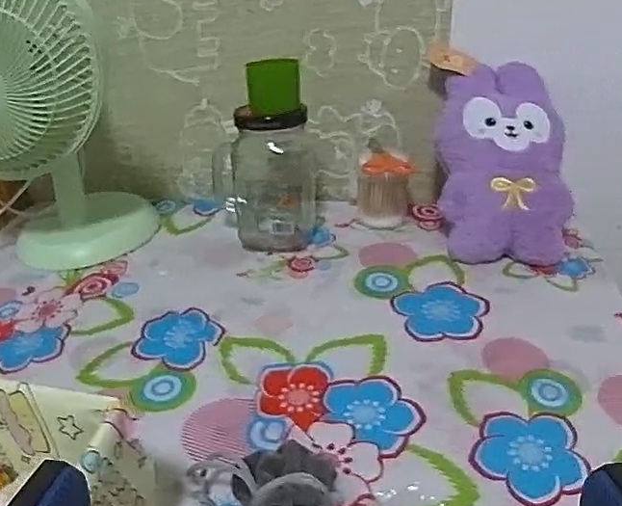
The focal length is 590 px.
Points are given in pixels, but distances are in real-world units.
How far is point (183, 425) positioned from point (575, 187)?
1.766 ft

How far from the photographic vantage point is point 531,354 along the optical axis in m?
0.43

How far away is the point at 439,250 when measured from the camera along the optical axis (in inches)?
23.37

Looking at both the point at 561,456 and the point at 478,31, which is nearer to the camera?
the point at 561,456

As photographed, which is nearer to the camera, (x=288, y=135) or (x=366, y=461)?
(x=366, y=461)

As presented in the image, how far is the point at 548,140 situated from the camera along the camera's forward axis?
1.830 feet

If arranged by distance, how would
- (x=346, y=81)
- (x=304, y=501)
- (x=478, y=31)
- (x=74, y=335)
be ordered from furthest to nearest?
1. (x=346, y=81)
2. (x=478, y=31)
3. (x=74, y=335)
4. (x=304, y=501)

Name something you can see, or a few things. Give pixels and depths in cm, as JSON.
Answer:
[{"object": "bin", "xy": [108, 487], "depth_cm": 23.7}]

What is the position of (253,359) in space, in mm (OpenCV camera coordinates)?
(-44, 81, 445)

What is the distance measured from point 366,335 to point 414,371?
0.191 ft

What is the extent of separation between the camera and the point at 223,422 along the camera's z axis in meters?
0.38

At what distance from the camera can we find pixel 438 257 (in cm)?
57.9

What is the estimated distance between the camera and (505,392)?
1.307 feet

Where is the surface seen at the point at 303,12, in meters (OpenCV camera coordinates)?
(-0.010, -0.269, 0.624)

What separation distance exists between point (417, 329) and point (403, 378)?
6.3cm

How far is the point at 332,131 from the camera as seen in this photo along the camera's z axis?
685mm

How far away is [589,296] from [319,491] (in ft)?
1.13

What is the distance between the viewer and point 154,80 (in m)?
0.68
